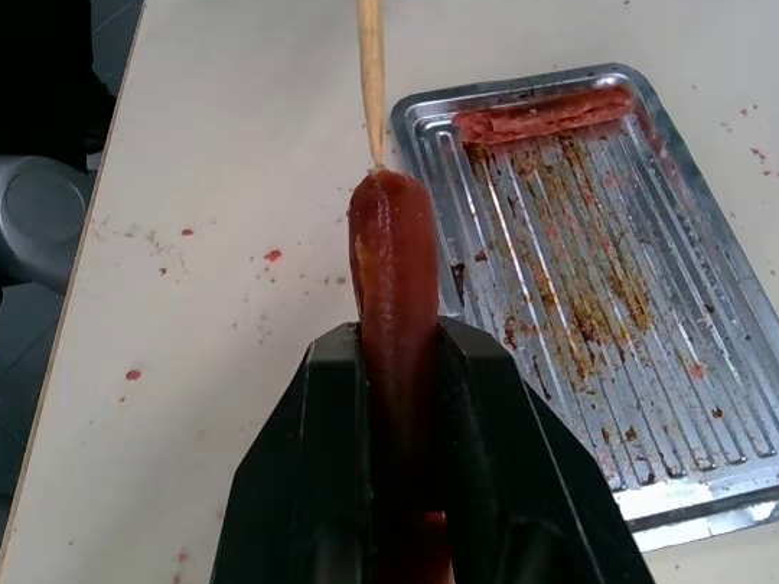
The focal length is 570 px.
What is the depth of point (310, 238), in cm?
27.7
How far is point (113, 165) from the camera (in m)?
0.294
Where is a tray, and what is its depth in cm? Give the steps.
Position in the image: (590, 251)
Edge pixels: (487, 82), (727, 531)
Apparent span = sqrt((727 - 487)^2 + (531 - 82)^2) = 509 px
Real span: about 23.5 cm
Depth = focal length * real span / apparent span = 570 * 23.5 / 509 = 26.3 cm
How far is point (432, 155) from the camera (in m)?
0.288
